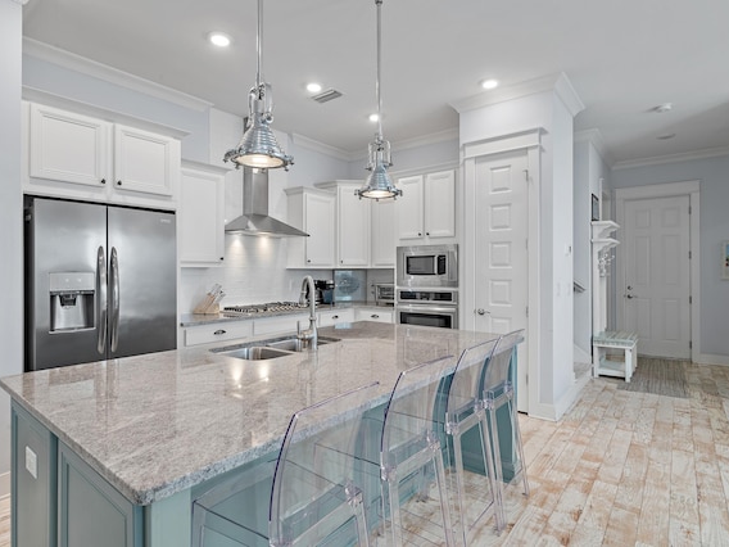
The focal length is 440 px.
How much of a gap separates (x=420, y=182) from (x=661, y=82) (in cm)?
225

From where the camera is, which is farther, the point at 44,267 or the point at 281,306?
the point at 281,306

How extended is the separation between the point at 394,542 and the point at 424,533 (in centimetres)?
69

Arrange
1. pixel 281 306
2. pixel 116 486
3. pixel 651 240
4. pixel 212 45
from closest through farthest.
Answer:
1. pixel 116 486
2. pixel 212 45
3. pixel 281 306
4. pixel 651 240

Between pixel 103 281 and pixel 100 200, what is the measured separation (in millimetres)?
560

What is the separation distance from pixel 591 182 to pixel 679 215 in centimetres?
208

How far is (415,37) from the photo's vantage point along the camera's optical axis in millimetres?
3043

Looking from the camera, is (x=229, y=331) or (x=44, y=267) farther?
(x=229, y=331)

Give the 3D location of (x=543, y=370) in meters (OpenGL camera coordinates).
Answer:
(1.54, -0.84, -3.82)

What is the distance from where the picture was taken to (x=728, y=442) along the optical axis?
3344mm

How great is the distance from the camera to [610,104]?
4.29 m

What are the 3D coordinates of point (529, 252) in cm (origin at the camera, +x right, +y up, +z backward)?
(143, 18, -385)

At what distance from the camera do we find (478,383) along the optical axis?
2257 millimetres

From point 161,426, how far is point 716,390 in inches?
220

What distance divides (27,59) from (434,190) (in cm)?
354

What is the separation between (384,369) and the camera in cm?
190

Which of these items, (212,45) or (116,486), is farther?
(212,45)

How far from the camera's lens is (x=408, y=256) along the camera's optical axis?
4.78 m

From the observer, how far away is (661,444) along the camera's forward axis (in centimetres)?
330

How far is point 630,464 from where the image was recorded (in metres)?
2.98

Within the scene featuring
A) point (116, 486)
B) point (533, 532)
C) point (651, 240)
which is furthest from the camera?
point (651, 240)

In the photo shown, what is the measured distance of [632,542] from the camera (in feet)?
7.02

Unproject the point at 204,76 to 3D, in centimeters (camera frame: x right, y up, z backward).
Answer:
(-132, 163, -362)
